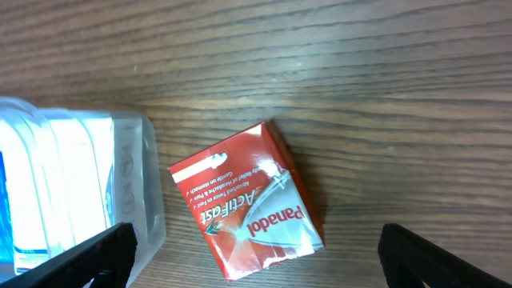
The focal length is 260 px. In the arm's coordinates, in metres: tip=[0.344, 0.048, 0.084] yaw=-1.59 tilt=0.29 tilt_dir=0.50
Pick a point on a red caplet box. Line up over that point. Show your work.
Red caplet box: pixel (241, 185)
Where the gripper would land: (268, 184)
Gap right in the picture: about -0.017 m
Gap up in the picture: about -0.001 m
Picture right, in the arm's axes = (cos(yaw), sin(yaw)) = (cos(-1.59), sin(-1.59)) = (-0.019, -1.000)
Picture up, in the arm's axes = (-sin(yaw), cos(yaw)) = (1.000, -0.019)
Move = gap right * picture right + gap up * picture up = -0.017 * (-0.019, -1.000) + (-0.001) * (1.000, -0.019) = (-0.001, 0.017) m
Target = tip + move = (0.344, 0.048) + (-0.001, 0.017) = (0.343, 0.065) m
Length of the move = sqrt((-0.001)^2 + 0.017^2) = 0.017 m
Already lined up (within 0.02 m)? 0.017 < 0.02, so yes
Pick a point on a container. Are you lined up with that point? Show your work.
Container: pixel (81, 186)
Where the gripper would land: (268, 184)
Gap right in the picture: about -0.116 m
Gap up in the picture: about -0.004 m
Picture right, in the arm's axes = (cos(yaw), sin(yaw)) = (cos(-1.59), sin(-1.59)) = (-0.019, -1.000)
Picture up, in the arm's axes = (-sin(yaw), cos(yaw)) = (1.000, -0.019)
Move = gap right * picture right + gap up * picture up = -0.116 * (-0.019, -1.000) + (-0.004) * (1.000, -0.019) = (-0.002, 0.116) m
Target = tip + move = (0.344, 0.048) + (-0.002, 0.116) = (0.342, 0.164) m
Length of the move = sqrt((-0.002)^2 + 0.116^2) = 0.116 m
Lined up (within 0.02 m)? 0.116 >= 0.02, so no
